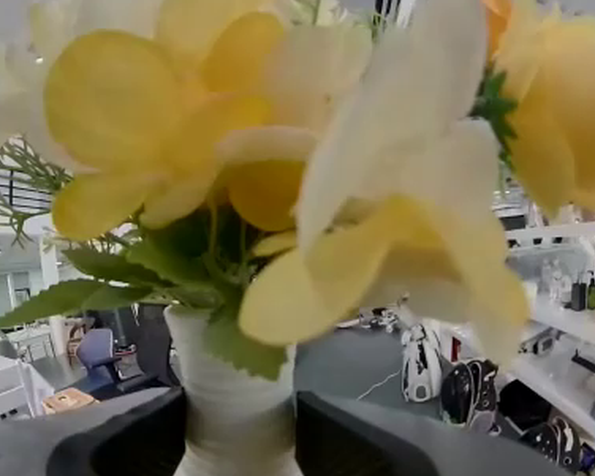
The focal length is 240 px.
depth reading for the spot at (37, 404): 62 cm.
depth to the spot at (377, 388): 178 cm.
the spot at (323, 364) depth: 236 cm.
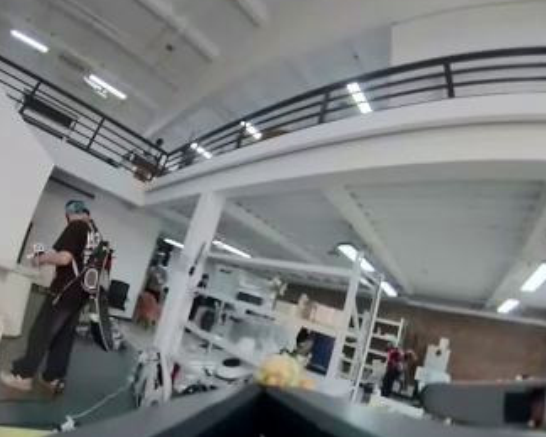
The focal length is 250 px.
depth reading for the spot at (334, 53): 420 cm.
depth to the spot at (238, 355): 200 cm.
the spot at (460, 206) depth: 253 cm.
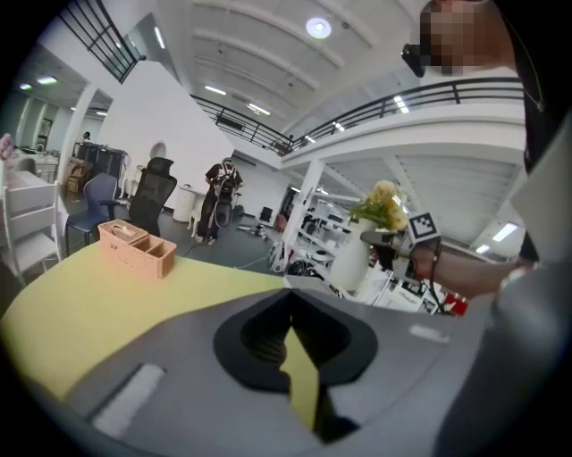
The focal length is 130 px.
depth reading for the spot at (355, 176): 356 cm.
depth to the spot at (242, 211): 534 cm.
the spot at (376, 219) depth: 33 cm.
